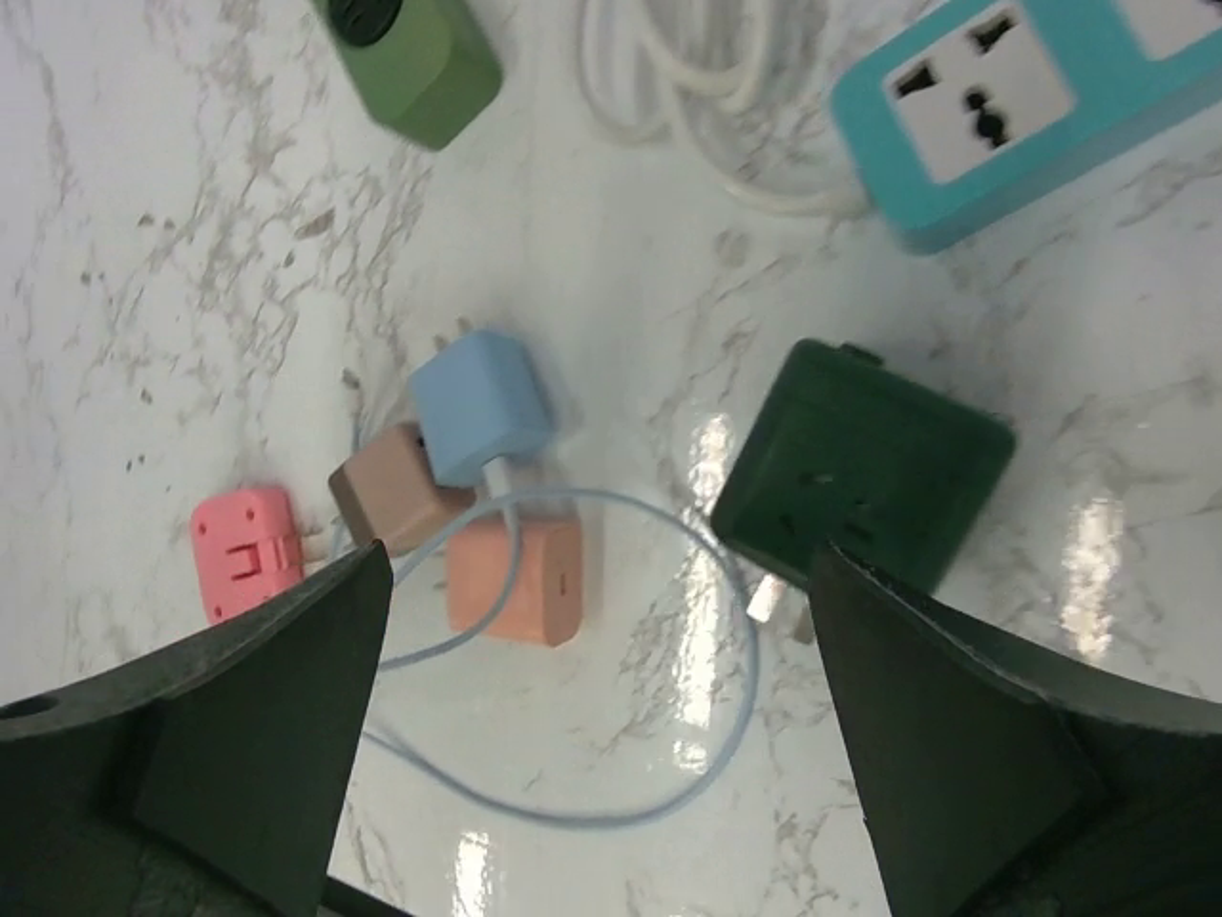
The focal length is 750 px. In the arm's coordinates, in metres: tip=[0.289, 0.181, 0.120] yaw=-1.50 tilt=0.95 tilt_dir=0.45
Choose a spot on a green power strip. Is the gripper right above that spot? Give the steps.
Green power strip: pixel (860, 459)
Spot straight below the gripper: (754, 518)
Error right in the picture ≈ 0.043 m
Error up in the picture ≈ 0.020 m
Picture right, in the arm's axes = (cos(yaw), sin(yaw)) = (cos(-1.50), sin(-1.50)) = (0.071, -0.997)
Picture up, in the arm's axes = (-sin(yaw), cos(yaw)) = (0.997, 0.071)
Move = error right × picture right + error up × picture up = 0.043 × (0.071, -0.997) + 0.020 × (0.997, 0.071) = (0.023, -0.041) m
Target = tip + move = (0.289, 0.181) + (0.023, -0.041) = (0.312, 0.140) m
Length of the move = √(0.023² + (-0.041)²) = 0.047 m
Lined up (within 0.02 m)? 0.047 ≥ 0.02, so no
